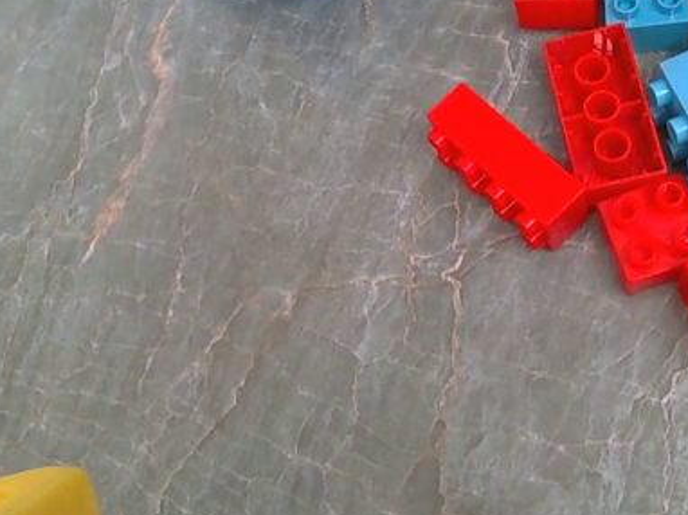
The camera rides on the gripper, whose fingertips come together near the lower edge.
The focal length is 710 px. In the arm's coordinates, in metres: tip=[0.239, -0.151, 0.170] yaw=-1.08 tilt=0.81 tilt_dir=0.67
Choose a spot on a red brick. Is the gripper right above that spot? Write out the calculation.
Red brick: at (505, 164)
Going straight down, the gripper lands at: (542, 495)
Offset right in the image ≈ -0.004 m
Offset up in the image ≈ 0.111 m
Image right, in the arm's axes = (cos(yaw), sin(yaw)) = (cos(-1.08), sin(-1.08)) = (0.471, -0.882)
Image up, in the arm's axes = (-sin(yaw), cos(yaw)) = (0.882, 0.471)
Move = offset right · image right + offset up · image up = -0.004 · (0.471, -0.882) + 0.111 · (0.882, 0.471) = (0.096, 0.056) m
Target = tip + move = (0.239, -0.151) + (0.096, 0.056) = (0.335, -0.095) m
Length of the move = √(0.096² + 0.056²) = 0.111 m
Lined up (within 0.02 m)? 0.111 ≥ 0.02, so no
